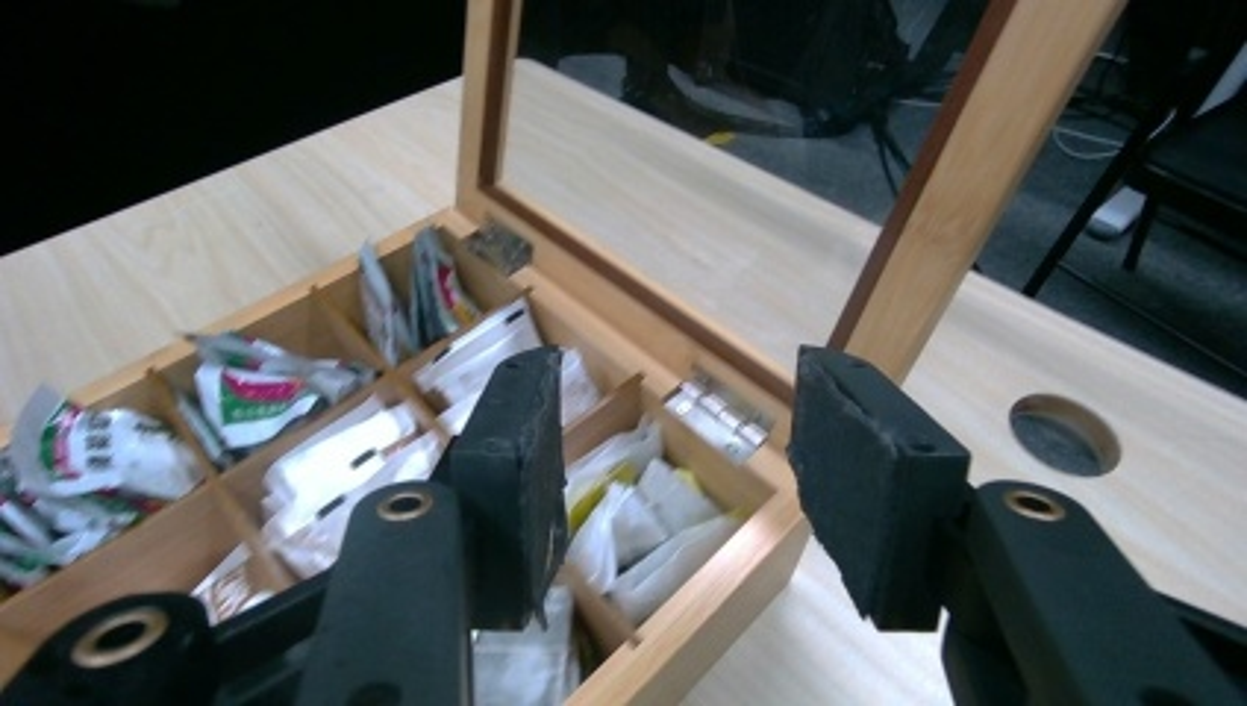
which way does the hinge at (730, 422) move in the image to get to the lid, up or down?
Up
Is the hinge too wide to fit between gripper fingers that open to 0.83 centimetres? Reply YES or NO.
YES
